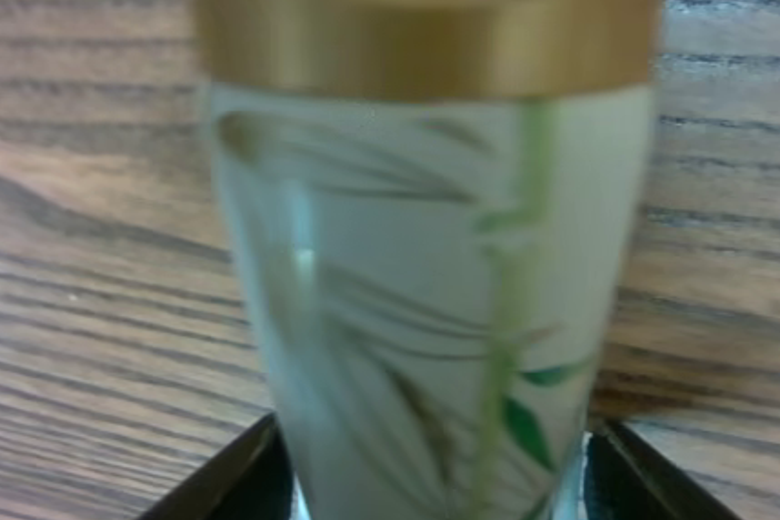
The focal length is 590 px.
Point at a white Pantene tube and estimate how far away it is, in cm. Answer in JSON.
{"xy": [426, 40], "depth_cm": 7.5}
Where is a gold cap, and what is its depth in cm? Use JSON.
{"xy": [384, 4], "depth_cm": 7.5}
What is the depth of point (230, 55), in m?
0.090
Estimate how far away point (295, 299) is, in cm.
8.0
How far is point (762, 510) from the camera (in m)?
0.104
